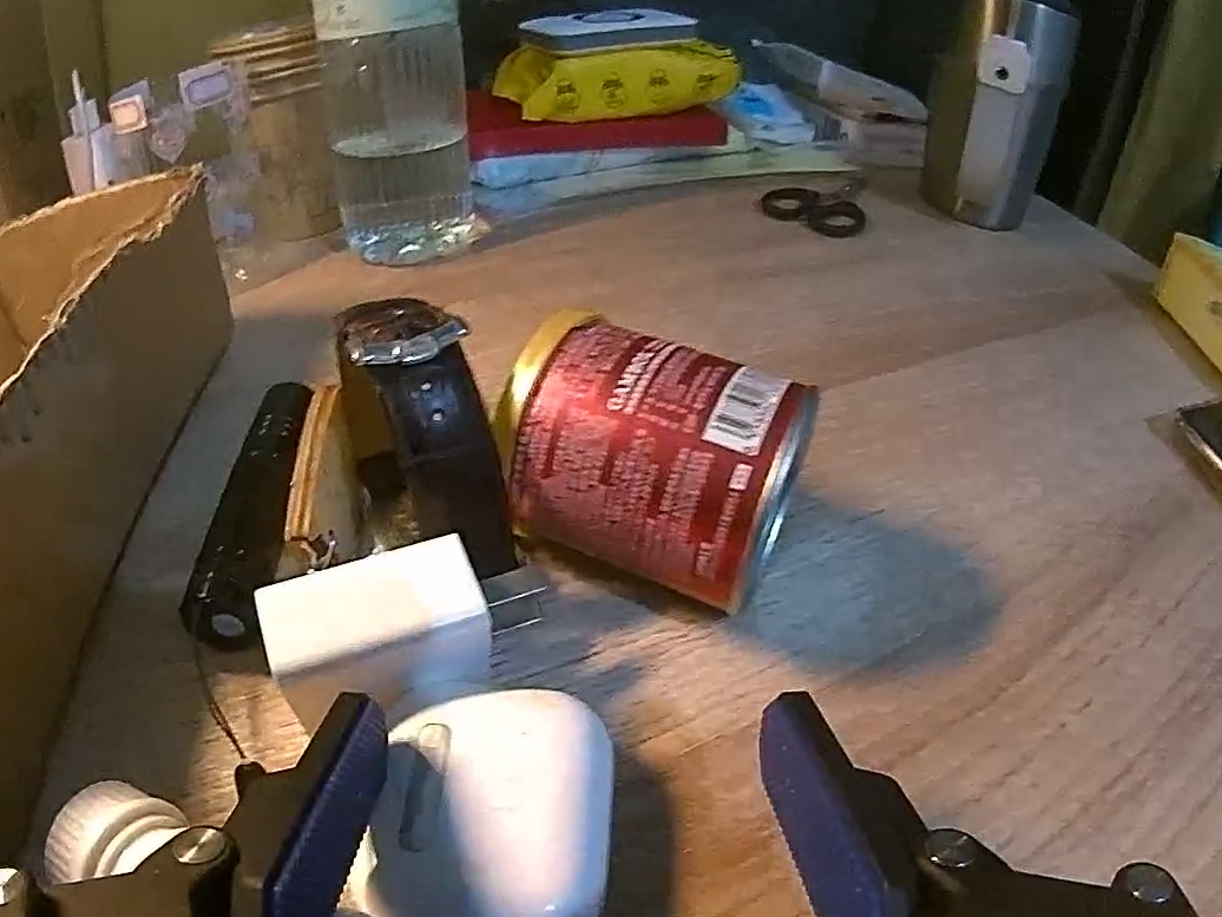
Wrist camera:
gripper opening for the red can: 2.5 inches
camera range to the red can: 5.6 inches
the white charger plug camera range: 4.9 inches
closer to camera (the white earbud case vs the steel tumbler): The white earbud case
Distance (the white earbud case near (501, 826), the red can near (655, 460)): 2.9 inches
